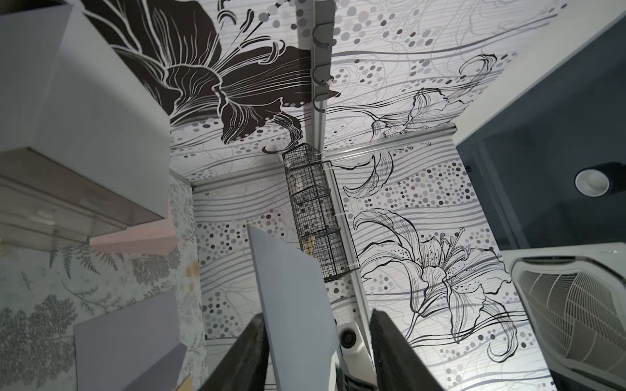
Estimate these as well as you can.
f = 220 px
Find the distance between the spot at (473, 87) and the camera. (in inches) Depth: 25.0 inches.
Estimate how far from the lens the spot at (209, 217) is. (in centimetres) I'd estimate 74.1 centimetres.
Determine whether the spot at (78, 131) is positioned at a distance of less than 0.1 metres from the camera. nope
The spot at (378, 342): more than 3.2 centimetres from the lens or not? yep
